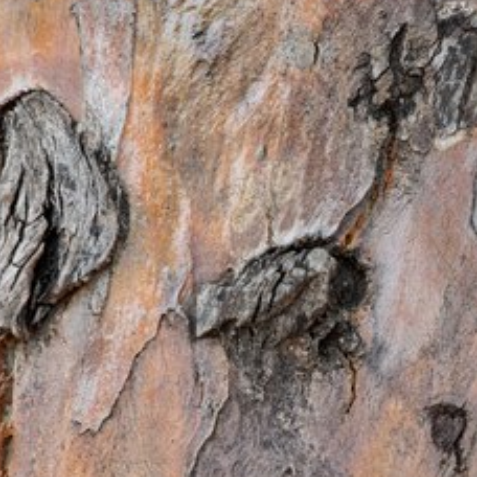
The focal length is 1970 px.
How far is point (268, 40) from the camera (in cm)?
67.8
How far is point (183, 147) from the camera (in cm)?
67.7
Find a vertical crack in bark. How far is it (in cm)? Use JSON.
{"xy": [5, 442], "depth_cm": 68.8}
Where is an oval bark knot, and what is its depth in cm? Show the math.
Location: (21, 210)
Opposite edges: (21, 95), (24, 335)
Apparent size = √((24 - 21)² + (335 - 95)²) = 240 px
Actual size ≈ 8.2 cm
Depth = focal length · actual size / apparent size = 1970 · 8.2 / 240 = 67.3 cm
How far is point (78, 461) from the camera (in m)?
0.68
